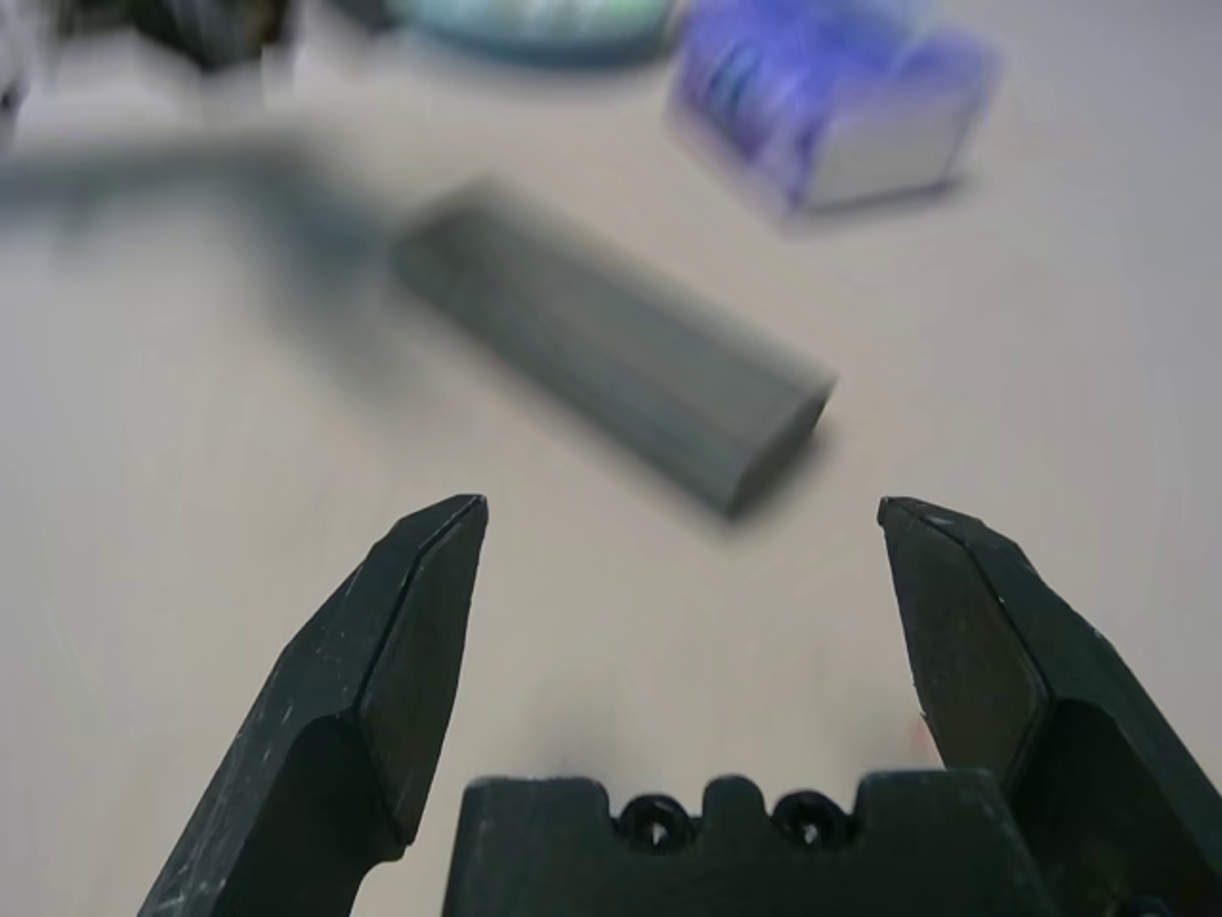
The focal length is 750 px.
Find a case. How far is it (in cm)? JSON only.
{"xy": [611, 344], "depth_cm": 22.9}
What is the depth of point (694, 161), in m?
0.36
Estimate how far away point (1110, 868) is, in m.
0.07
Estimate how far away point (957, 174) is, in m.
0.39
